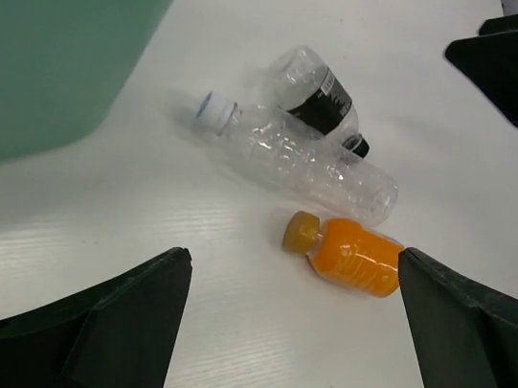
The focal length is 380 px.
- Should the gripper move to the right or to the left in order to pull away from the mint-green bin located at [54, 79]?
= right
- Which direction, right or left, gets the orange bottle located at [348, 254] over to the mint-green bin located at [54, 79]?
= left
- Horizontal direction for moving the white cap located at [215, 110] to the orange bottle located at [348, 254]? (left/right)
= right
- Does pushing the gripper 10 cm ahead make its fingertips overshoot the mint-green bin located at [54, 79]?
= Yes
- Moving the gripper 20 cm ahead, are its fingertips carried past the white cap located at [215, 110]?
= Yes
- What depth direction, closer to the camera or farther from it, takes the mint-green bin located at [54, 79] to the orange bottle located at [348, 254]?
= farther
